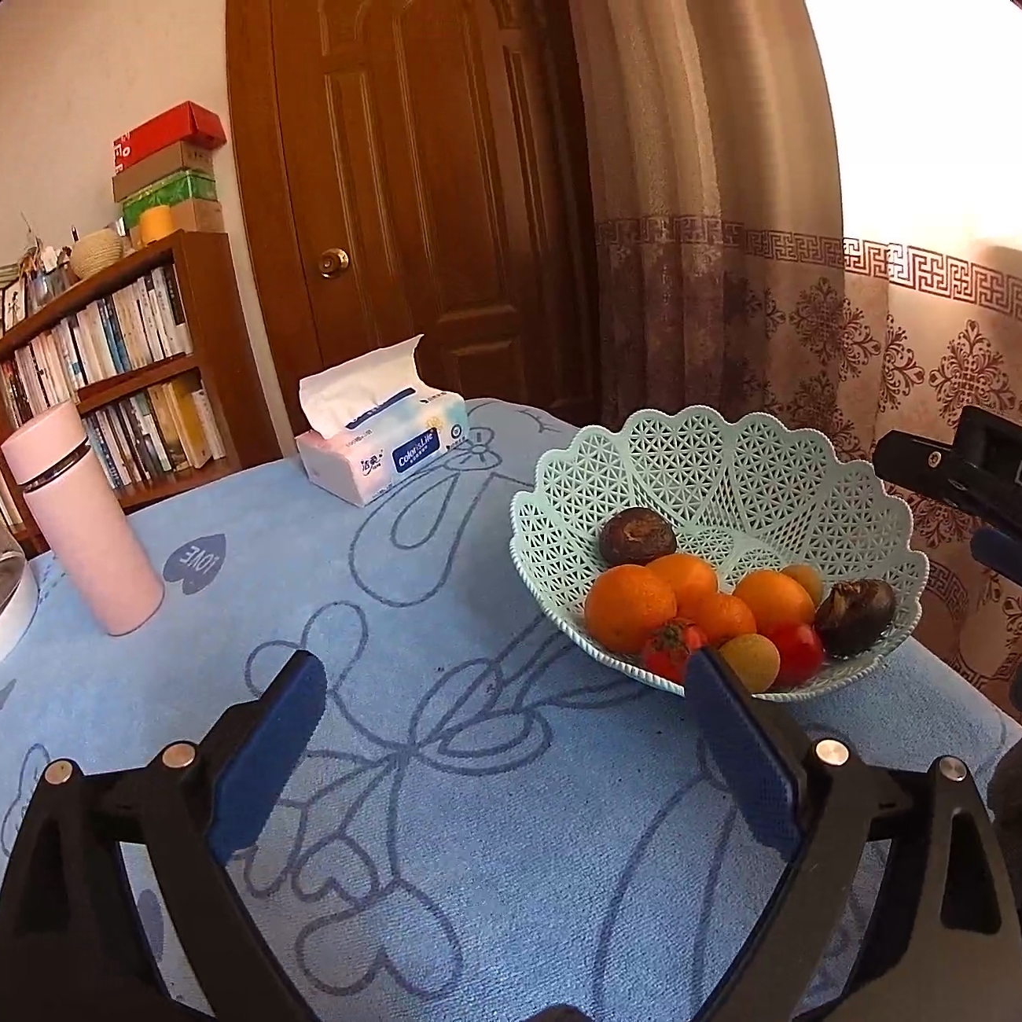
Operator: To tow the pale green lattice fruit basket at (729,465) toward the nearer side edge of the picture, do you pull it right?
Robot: Yes
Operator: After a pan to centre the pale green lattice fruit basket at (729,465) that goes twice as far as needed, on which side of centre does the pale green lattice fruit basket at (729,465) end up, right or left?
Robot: Left
